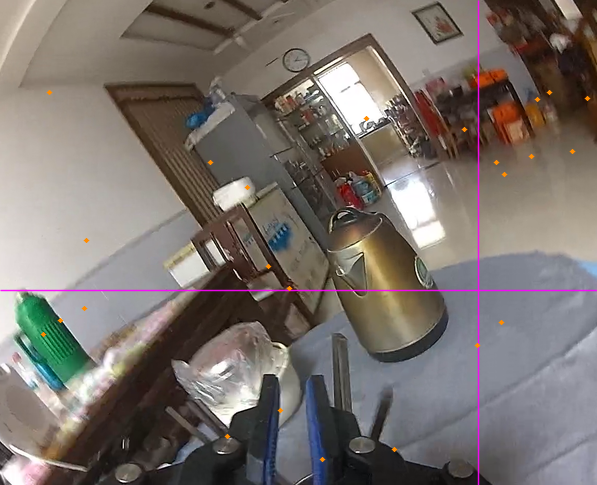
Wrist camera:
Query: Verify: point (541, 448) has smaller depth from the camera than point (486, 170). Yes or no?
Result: Yes
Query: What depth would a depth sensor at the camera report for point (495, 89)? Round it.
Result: 2.91 meters
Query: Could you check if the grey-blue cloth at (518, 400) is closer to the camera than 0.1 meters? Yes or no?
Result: No
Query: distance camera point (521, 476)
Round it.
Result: 0.19 meters
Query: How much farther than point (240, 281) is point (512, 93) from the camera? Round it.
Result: 1.86 meters
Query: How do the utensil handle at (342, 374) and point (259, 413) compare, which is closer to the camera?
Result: Point (259, 413)
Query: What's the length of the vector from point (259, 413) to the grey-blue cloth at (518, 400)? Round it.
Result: 0.34 meters
